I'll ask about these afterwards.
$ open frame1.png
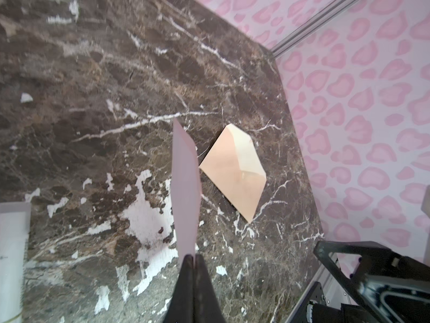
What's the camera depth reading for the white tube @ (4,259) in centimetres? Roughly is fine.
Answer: 12 cm
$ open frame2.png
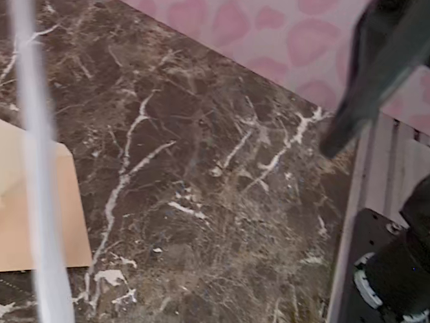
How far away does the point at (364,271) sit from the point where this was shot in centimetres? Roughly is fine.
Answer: 46 cm
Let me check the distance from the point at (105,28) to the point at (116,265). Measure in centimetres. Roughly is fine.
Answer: 36 cm
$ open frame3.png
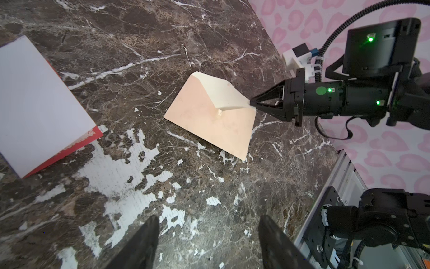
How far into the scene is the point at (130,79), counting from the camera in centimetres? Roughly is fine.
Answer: 26 cm
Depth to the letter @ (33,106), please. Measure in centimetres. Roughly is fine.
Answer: 17 cm
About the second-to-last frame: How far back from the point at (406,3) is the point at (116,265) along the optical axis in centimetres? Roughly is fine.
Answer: 21 cm
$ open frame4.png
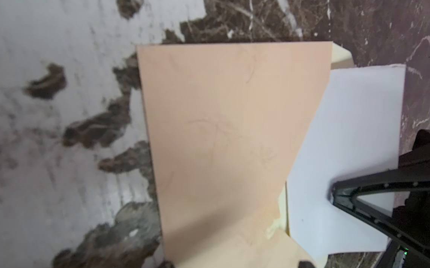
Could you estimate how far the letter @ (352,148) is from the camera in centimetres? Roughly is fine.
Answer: 15 cm
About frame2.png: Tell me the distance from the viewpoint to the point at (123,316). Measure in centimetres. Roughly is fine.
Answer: 34 cm
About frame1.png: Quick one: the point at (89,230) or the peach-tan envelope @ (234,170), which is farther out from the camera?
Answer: the peach-tan envelope @ (234,170)
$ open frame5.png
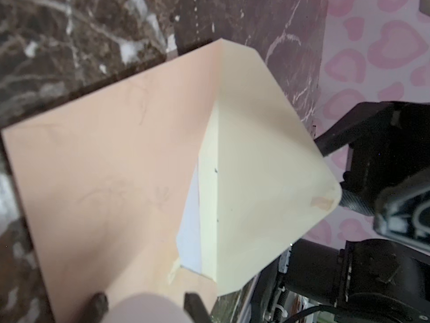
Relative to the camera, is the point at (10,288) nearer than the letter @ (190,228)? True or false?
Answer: true
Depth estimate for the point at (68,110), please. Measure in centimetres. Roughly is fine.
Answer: 7 cm
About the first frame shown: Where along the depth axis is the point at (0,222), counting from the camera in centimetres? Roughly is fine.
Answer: 12 cm
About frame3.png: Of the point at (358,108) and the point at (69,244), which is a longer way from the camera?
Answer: the point at (358,108)
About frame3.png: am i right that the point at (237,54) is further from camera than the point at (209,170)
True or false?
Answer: true
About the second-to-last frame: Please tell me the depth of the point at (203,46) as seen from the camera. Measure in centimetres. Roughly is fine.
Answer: 9 cm
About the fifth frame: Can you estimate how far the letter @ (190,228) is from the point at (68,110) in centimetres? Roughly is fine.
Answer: 10 cm
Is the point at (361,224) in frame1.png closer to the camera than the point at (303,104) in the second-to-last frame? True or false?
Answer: false
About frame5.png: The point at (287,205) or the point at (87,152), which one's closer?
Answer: the point at (87,152)
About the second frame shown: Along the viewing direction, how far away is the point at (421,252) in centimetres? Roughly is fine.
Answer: 43 cm
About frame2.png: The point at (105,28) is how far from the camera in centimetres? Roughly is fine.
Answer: 61 cm
